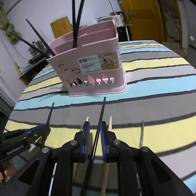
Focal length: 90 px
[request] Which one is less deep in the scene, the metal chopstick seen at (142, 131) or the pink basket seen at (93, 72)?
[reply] the metal chopstick
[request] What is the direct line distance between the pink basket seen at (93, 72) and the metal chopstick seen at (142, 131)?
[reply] 13.1 cm
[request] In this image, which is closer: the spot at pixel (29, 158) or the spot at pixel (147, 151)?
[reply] the spot at pixel (147, 151)
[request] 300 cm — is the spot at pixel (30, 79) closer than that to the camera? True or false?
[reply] true
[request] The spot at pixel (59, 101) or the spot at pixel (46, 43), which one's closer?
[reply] the spot at pixel (46, 43)
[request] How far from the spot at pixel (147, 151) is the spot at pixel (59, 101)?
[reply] 21.8 cm
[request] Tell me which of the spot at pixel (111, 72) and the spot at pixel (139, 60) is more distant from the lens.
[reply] the spot at pixel (139, 60)
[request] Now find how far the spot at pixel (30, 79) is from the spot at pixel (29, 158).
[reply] 149.0 cm
